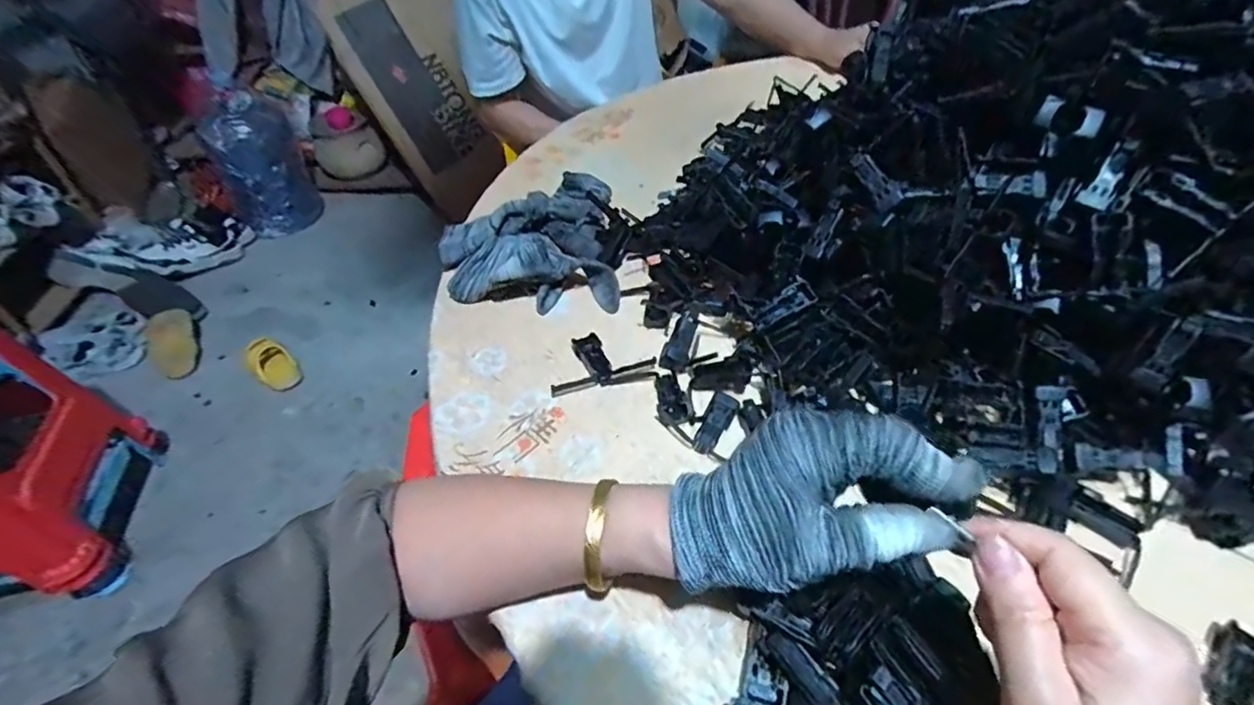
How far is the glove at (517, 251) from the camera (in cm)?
52.8
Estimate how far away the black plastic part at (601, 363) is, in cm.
43.2
